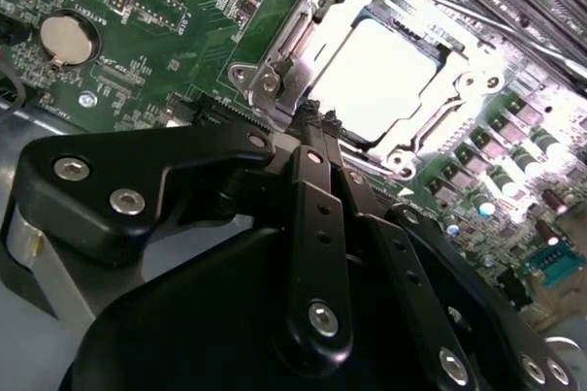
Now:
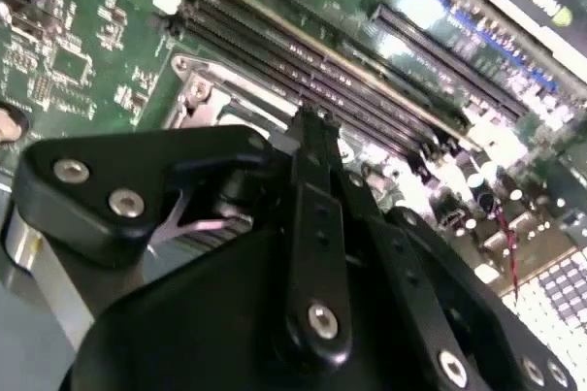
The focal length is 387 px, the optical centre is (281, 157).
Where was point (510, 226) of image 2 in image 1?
out of view
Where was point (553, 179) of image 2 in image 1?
out of view
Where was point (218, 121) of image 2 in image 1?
[352, 30]
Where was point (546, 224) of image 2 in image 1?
out of view
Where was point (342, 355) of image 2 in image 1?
on the gripper
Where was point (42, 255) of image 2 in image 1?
on the gripper
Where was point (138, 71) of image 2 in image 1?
out of view
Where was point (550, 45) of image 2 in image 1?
out of view
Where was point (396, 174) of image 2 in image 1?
[549, 109]
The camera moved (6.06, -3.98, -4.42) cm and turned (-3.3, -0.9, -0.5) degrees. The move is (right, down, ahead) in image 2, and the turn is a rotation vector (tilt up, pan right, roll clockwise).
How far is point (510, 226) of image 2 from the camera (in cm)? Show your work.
In image 1: out of view, so can't triangulate
Depth by eye ~ 21.3 cm
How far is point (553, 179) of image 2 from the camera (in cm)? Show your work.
In image 1: out of view, so can't triangulate
Depth by eye ~ 20.8 cm
